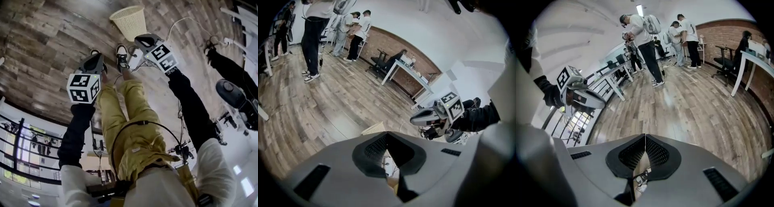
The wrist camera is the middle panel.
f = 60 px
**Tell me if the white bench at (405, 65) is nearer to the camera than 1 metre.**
nope

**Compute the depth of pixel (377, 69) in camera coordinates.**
1.75 metres

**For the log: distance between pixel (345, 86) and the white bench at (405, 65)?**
1.30 metres

